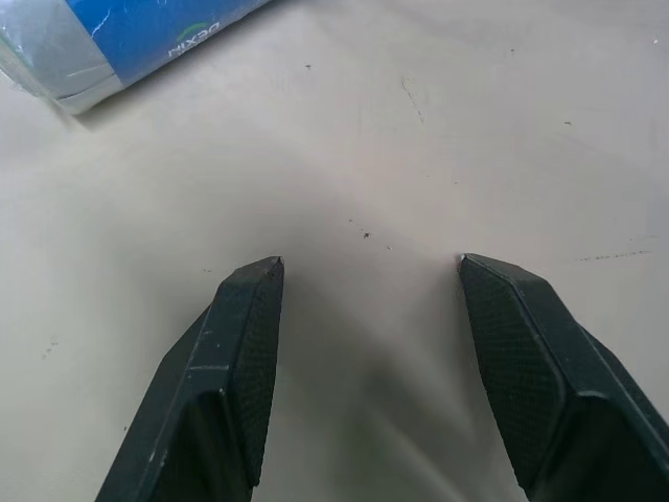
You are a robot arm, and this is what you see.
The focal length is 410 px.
Between point column 410, row 22 and point column 500, row 371, which is at greater depth?
Answer: Point column 410, row 22.
Looking at this photo, is point column 328, row 35 farther from the camera than point column 351, row 374?
Answer: Yes.
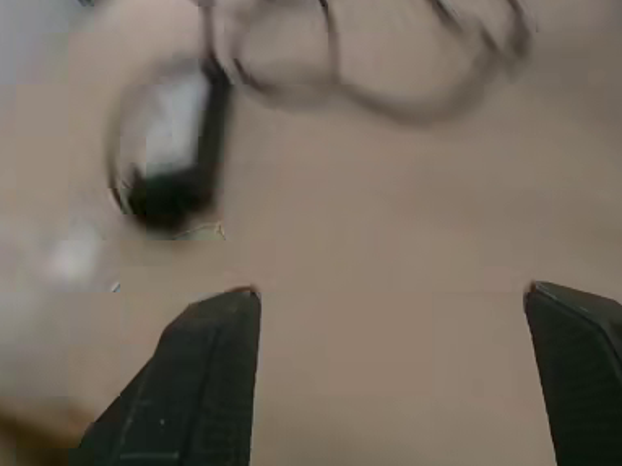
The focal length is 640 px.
Between point column 613, row 403 and point column 174, row 220, which is at greater depth?
Answer: Point column 174, row 220.
